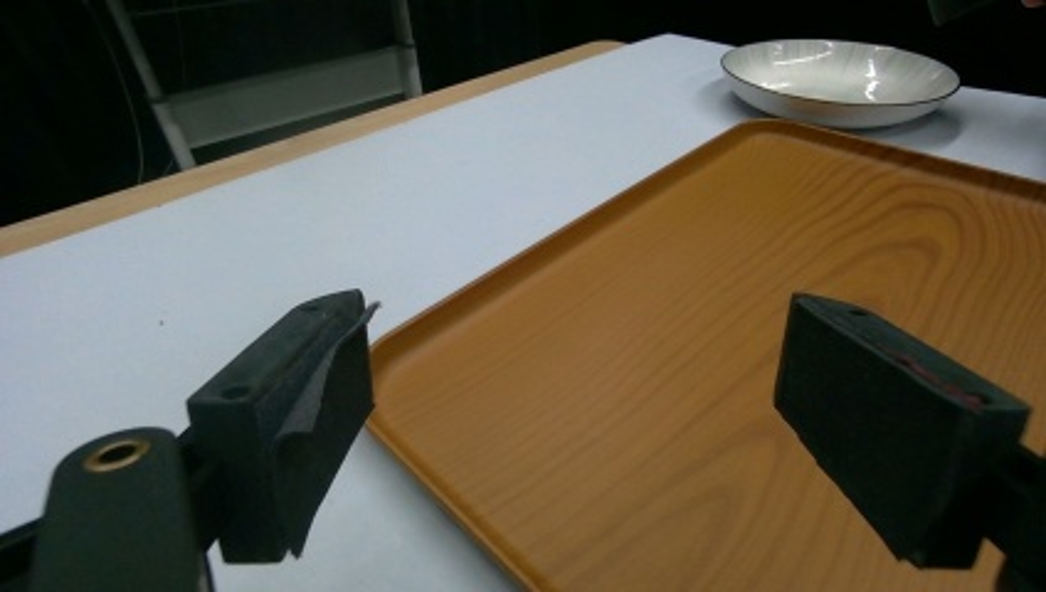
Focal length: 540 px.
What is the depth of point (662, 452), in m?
0.198
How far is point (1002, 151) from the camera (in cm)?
38.1
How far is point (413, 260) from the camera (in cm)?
30.3
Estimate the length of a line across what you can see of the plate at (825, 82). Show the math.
Physical span ≈ 16.9 cm
Edge pixels: (731, 83), (958, 83)
Span in pixels = 958 − 731 = 227 px
